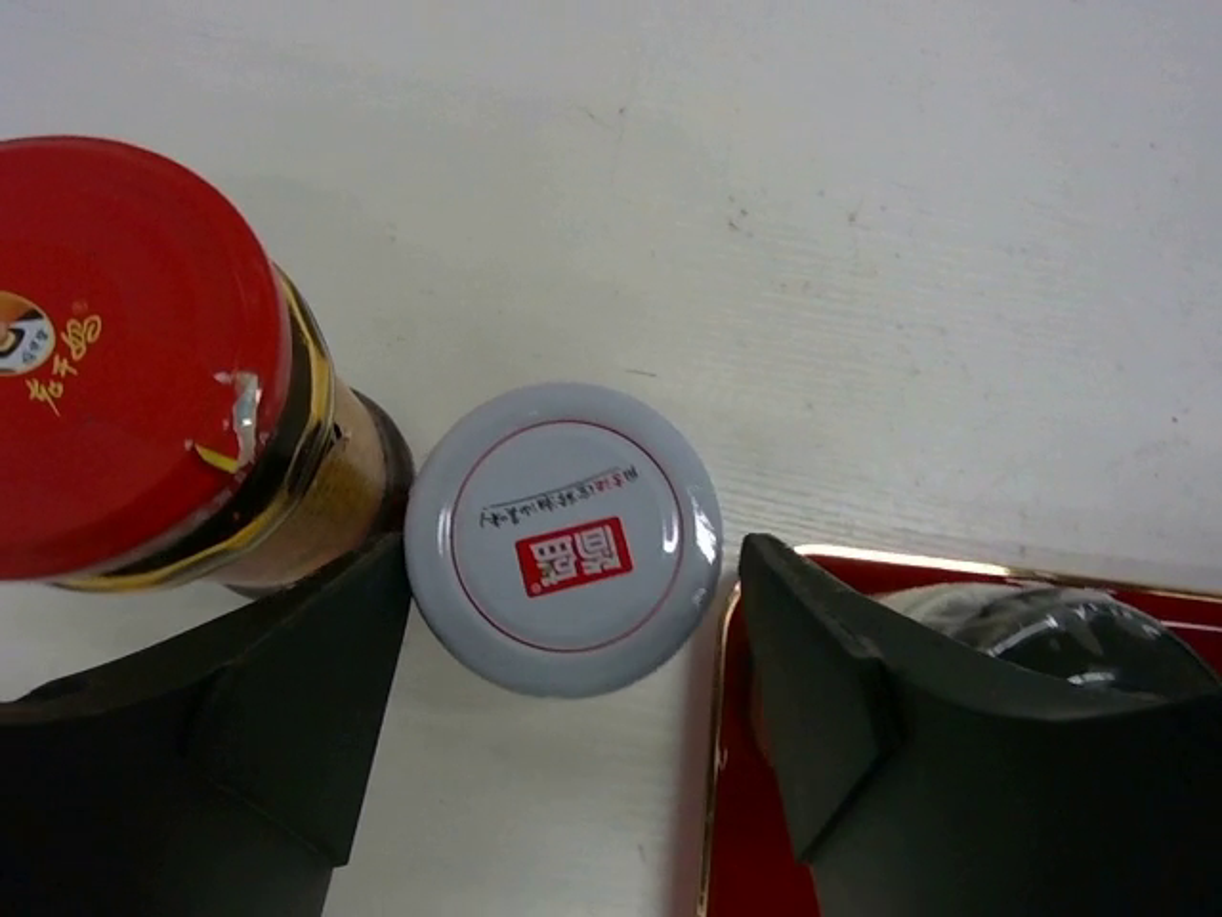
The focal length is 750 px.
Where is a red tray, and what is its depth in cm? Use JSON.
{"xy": [753, 877], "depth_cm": 21.3}
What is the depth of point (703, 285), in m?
0.258
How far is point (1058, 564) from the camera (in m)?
0.247
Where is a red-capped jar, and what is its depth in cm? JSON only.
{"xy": [188, 440], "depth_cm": 9.9}
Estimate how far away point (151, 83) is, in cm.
25.8
